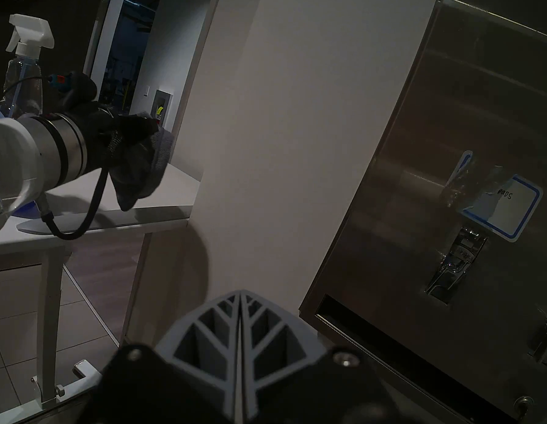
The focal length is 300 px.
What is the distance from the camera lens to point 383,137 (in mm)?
343

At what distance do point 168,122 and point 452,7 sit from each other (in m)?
3.337

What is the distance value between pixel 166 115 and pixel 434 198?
3418 millimetres

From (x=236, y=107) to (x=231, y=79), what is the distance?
0.382 meters

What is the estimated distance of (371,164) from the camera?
346 millimetres

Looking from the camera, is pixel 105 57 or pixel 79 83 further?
pixel 105 57

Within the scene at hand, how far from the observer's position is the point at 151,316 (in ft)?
3.248

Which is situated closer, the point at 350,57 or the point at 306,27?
the point at 350,57

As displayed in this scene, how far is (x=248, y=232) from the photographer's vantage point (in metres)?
0.506

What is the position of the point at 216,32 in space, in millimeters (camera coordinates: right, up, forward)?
(-168, 555, 866)

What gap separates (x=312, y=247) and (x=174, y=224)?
0.284 m

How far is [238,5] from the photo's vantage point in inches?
32.08

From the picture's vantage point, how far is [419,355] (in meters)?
0.321

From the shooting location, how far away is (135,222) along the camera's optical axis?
49.0cm

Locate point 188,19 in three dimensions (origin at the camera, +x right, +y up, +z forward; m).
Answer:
(-0.909, 2.145, 3.039)

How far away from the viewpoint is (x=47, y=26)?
31.2 cm

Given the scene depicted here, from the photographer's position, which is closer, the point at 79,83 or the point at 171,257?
the point at 79,83
